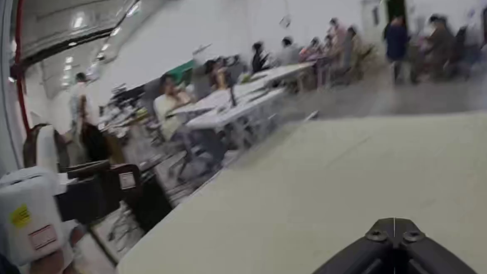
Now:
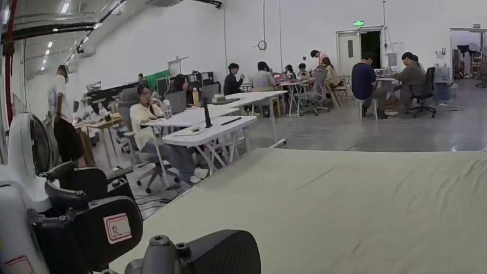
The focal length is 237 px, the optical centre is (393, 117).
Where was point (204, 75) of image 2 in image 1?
[230, 60]
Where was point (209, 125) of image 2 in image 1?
[236, 104]
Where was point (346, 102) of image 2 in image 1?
[375, 71]
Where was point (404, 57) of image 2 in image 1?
[432, 19]
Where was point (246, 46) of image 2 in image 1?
[269, 25]
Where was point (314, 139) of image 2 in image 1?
[347, 109]
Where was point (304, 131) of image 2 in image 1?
[336, 101]
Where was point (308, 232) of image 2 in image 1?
[349, 206]
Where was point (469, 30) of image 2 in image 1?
out of view
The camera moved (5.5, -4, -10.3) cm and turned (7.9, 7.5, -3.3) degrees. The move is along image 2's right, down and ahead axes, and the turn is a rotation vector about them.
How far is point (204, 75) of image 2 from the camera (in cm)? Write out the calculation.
In image 1: (230, 60)
Lens distortion: too large to triangulate
Depth ≈ 705.1 cm
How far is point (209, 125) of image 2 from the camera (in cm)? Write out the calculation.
In image 1: (236, 104)
Lens distortion: too large to triangulate
Depth ≈ 128.9 cm
